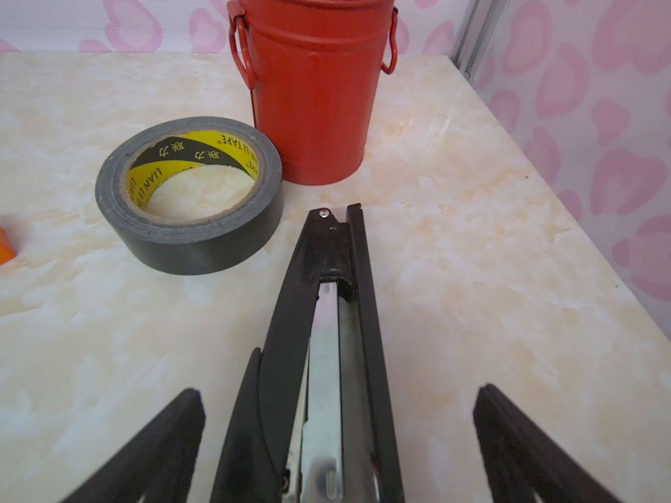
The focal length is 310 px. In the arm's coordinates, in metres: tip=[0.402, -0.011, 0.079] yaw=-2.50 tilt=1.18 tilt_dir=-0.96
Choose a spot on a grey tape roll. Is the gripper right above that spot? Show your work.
Grey tape roll: at (184, 245)
Going straight down, the gripper lands at: (326, 431)
Gap right in the picture ~ -0.079 m
Gap up in the picture ~ 0.075 m
Picture right, in the arm's axes = (cos(yaw), sin(yaw)) = (cos(-2.50), sin(-2.50)) = (-0.801, -0.598)
Picture up, in the arm's axes = (-sin(yaw), cos(yaw)) = (0.598, -0.801)
Move = gap right * picture right + gap up * picture up = -0.079 * (-0.801, -0.598) + 0.075 * (0.598, -0.801) = (0.108, -0.013) m
New position = tip + move = (0.402, -0.011) + (0.108, -0.013) = (0.510, -0.024) m
Distance to move = sqrt(0.108**2 + (-0.013)**2) = 0.109 m
Lined up (within 0.02 m)? 0.109 >= 0.02, so no
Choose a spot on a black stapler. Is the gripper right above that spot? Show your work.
Black stapler: at (334, 287)
Going straight down, the gripper lands at: (326, 431)
Gap right in the picture ~ 0.002 m
Gap up in the picture ~ 0.061 m
Picture right, in the arm's axes = (cos(yaw), sin(yaw)) = (cos(-2.50), sin(-2.50)) = (-0.801, -0.598)
Picture up, in the arm's axes = (-sin(yaw), cos(yaw)) = (0.598, -0.801)
Move = gap right * picture right + gap up * picture up = 0.002 * (-0.801, -0.598) + 0.061 * (0.598, -0.801) = (0.035, -0.050) m
New position = tip + move = (0.402, -0.011) + (0.035, -0.050) = (0.437, -0.061) m
Distance to move = sqrt(0.035**2 + (-0.050)**2) = 0.061 m
Lined up (within 0.02 m)? 0.061 >= 0.02, so no
